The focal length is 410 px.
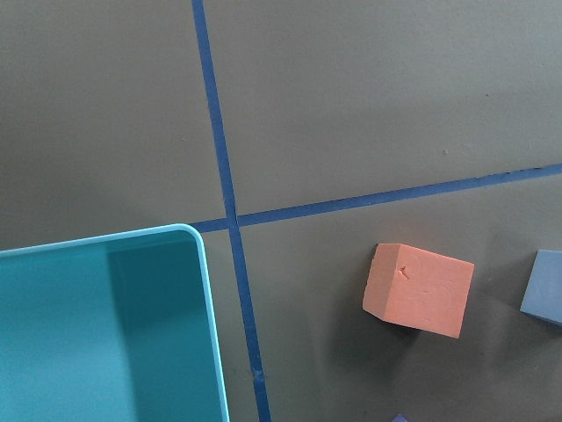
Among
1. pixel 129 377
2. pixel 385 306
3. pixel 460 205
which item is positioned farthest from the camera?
pixel 460 205

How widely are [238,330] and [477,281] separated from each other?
22.7 centimetres

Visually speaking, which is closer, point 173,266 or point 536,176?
point 173,266

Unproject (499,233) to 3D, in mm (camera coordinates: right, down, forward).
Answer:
(208, 19, 390)

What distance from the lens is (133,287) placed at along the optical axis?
1.143 feet

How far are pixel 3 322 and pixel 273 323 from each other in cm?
22.4

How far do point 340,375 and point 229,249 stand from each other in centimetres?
15.1

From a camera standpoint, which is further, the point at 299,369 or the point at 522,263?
the point at 522,263

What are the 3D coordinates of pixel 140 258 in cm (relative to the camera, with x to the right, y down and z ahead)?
(-12.1, 3.9, 35.0)

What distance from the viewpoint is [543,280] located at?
0.374m

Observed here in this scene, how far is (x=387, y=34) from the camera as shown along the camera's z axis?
0.387 meters

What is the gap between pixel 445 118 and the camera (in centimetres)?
39.0

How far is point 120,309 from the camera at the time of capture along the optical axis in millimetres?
346

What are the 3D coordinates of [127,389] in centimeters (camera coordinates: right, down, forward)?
(-12.9, 14.8, 34.3)

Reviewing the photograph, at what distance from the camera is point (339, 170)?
0.375m

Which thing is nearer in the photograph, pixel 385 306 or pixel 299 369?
pixel 385 306

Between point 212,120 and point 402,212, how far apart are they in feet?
0.632

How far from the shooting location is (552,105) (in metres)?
0.403

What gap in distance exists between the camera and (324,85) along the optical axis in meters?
0.378

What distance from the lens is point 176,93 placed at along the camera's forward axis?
36.2 cm

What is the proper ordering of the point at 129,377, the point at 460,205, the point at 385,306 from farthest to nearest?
the point at 460,205
the point at 129,377
the point at 385,306

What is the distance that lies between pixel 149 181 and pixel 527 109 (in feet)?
1.201

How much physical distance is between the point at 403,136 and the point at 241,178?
15.7 centimetres
